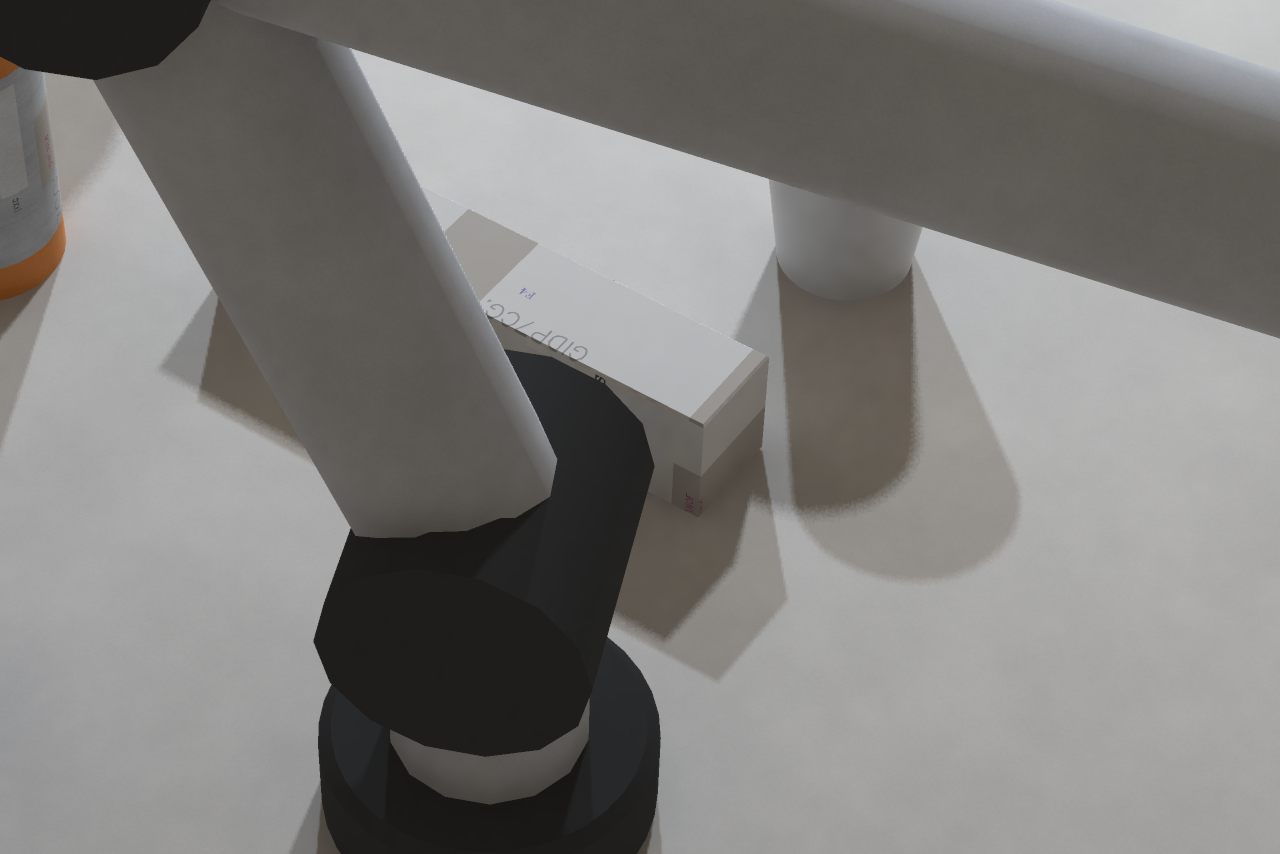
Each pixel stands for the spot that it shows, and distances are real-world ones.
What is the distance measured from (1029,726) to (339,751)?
219 mm

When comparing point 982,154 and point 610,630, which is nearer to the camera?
point 982,154

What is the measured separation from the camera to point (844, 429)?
44.70 inches

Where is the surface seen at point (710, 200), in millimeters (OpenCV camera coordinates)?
(25, -82, 1211)

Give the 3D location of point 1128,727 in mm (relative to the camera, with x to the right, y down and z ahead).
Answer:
(153, 94, 1052)

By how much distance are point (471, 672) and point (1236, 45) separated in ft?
1.641

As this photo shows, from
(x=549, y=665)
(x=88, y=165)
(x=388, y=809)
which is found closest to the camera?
(x=549, y=665)

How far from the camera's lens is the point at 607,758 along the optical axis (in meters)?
0.994

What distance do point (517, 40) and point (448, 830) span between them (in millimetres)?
292

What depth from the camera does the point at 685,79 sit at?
76.9cm

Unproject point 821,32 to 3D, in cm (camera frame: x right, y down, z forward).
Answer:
(4.1, -9.0, 76.5)

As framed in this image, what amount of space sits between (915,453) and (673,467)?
8.8cm

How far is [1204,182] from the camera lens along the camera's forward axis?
0.771 m

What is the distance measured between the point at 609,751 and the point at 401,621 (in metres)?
0.113

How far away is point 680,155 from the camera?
122.7cm

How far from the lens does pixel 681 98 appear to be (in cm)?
77.2

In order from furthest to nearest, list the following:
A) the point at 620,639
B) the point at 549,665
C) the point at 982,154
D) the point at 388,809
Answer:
the point at 620,639, the point at 388,809, the point at 549,665, the point at 982,154

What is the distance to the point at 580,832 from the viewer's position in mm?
976

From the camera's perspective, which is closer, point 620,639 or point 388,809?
point 388,809

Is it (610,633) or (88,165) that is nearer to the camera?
(610,633)

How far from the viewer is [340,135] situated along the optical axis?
82.5 cm

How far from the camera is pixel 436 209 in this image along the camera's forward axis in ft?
3.736

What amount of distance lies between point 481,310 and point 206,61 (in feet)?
0.407
